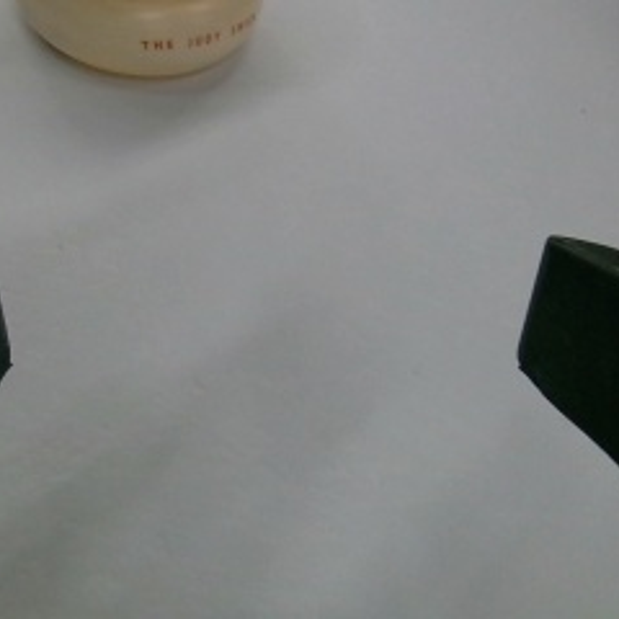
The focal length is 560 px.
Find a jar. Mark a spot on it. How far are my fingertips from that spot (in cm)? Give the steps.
Where the fingertips would meet: at (256, 285), depth ≈ 10.8 cm
Jar: at (140, 32), depth ≈ 20.0 cm
Ahead = object depth − fingertip depth = 20.0 − 10.8 = 9.2 cm
Right of the fingertips ≈ -3.8 cm
Down from the fingertips ≈ -9.5 cm
Straight-line distance = √(ahead² + right² + down²) = √(9.2² + (-3.8)² + (-9.5)²) = 13.8 cm
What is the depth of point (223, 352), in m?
0.168
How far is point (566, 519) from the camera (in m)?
0.158
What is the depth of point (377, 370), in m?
0.174
